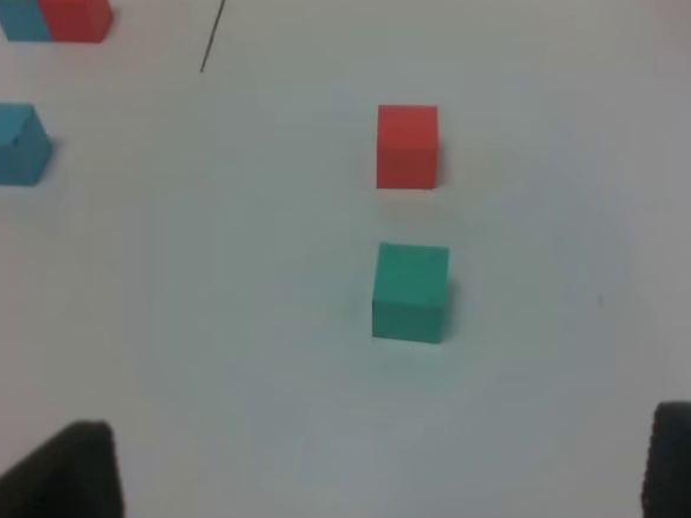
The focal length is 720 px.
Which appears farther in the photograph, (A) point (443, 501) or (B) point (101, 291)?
(B) point (101, 291)

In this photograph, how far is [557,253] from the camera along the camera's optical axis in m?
0.46

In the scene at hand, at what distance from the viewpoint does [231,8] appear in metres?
0.63

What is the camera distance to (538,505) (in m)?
0.36

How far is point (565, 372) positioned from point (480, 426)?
0.06m

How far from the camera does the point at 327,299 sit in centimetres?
43.6

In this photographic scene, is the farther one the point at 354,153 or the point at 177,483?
the point at 354,153

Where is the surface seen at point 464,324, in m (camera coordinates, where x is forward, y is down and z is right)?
(0.424, 0.038, 0.070)

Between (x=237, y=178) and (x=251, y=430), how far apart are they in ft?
0.62

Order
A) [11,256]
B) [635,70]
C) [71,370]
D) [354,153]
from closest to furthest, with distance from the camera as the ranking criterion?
[71,370] < [11,256] < [354,153] < [635,70]

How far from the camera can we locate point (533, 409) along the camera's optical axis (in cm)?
38.9

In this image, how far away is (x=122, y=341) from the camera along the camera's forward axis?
41.9 cm

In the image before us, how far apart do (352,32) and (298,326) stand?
0.30 meters

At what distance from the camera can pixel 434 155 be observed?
0.47m

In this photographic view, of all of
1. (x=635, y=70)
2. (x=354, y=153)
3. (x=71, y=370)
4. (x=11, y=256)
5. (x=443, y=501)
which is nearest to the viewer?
(x=443, y=501)

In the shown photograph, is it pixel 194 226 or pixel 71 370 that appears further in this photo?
pixel 194 226

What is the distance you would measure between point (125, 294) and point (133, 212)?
67 millimetres

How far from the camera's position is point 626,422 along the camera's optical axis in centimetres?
38.4

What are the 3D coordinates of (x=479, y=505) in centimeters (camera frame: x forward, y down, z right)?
(35.6, 12.1, 6.6)

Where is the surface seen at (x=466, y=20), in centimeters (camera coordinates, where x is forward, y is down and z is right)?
(61.7, -20.2, 10.3)

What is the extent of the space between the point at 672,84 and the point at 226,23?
362 millimetres

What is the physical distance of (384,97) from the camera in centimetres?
55.5

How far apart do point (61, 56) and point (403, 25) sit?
0.28 metres
